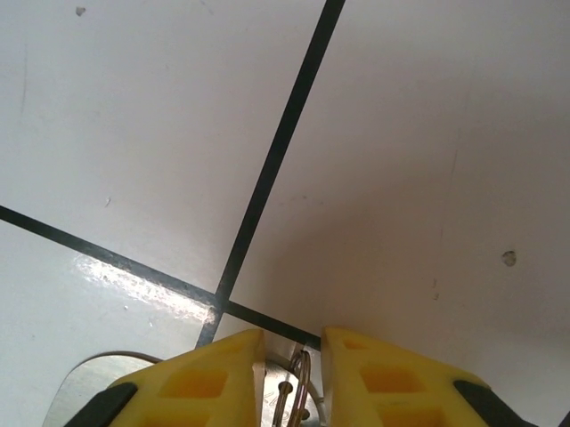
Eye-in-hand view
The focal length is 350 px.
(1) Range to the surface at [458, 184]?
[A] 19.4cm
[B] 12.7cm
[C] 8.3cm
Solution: C
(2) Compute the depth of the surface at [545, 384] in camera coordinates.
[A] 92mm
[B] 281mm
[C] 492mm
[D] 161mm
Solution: A
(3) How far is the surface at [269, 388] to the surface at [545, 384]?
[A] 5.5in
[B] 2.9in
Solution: B
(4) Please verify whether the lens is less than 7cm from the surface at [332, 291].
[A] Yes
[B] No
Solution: B
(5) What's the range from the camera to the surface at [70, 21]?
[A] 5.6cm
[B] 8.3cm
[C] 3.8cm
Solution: B
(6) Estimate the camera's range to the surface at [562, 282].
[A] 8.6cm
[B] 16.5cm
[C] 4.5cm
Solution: A
